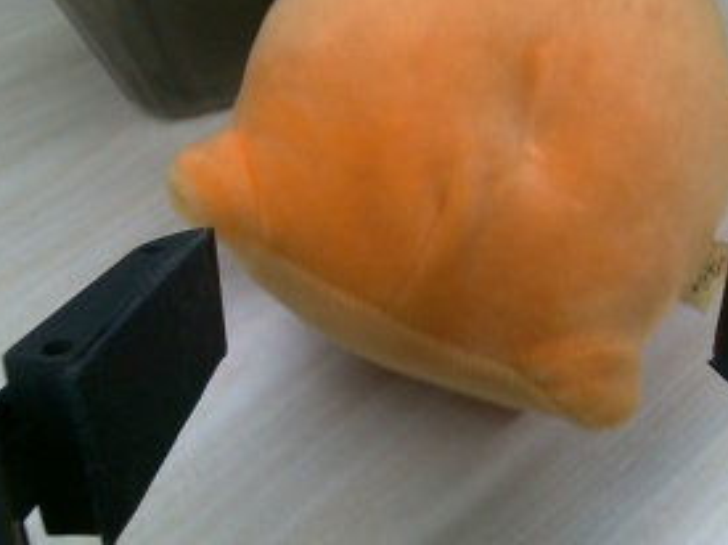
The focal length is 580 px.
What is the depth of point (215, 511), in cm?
15.8
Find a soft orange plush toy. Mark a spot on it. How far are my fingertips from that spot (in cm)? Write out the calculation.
Where the fingertips would meet: pixel (467, 265), depth ≈ 11.4 cm
Soft orange plush toy: pixel (459, 183), depth ≈ 10.9 cm
Ahead = object depth - fingertip depth = 10.9 - 11.4 = -0.5 cm
Right of the fingertips ≈ -0.2 cm
Down from the fingertips ≈ -1.6 cm
Distance = sqrt(ahead^2 + right^2 + down^2) = sqrt((-0.5)^2 + (-0.2)^2 + (-1.6)^2) = 1.7 cm
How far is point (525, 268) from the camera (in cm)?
11.3
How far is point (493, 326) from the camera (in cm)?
11.5
